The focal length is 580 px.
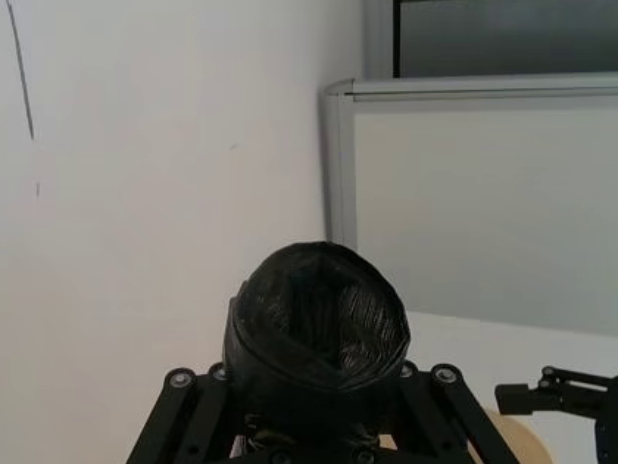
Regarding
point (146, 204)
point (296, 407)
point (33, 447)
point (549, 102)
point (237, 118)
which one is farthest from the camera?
point (549, 102)

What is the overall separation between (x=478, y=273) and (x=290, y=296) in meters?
0.715

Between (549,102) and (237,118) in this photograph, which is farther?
(549,102)

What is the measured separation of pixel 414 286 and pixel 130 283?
1.803 ft

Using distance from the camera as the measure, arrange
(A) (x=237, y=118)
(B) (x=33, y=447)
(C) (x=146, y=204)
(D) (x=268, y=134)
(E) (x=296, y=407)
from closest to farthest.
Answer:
(E) (x=296, y=407), (B) (x=33, y=447), (C) (x=146, y=204), (A) (x=237, y=118), (D) (x=268, y=134)

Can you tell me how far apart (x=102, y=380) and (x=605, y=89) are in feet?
2.052

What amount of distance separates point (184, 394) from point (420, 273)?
0.719 meters

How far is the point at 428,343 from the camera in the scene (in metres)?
0.797

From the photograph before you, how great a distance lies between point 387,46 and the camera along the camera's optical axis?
35.13 inches

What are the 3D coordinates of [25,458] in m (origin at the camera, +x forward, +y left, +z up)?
(0.291, 0.149, -0.119)

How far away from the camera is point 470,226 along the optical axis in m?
0.795

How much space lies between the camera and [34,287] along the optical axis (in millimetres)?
288

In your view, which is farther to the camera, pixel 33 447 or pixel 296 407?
pixel 33 447

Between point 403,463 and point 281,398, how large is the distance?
32mm

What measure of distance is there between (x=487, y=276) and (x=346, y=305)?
2.333 feet

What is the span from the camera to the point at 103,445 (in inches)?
14.11

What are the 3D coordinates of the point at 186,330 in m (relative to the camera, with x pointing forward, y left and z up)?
(0.455, 0.098, -0.079)

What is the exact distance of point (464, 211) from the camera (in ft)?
2.589

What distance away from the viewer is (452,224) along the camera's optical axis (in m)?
0.800

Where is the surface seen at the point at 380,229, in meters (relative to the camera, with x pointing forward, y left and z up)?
(0.830, -0.101, 0.003)

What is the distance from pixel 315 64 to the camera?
71.4 centimetres

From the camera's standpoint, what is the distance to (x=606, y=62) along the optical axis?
816 mm

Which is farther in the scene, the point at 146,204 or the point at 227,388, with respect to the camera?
the point at 146,204
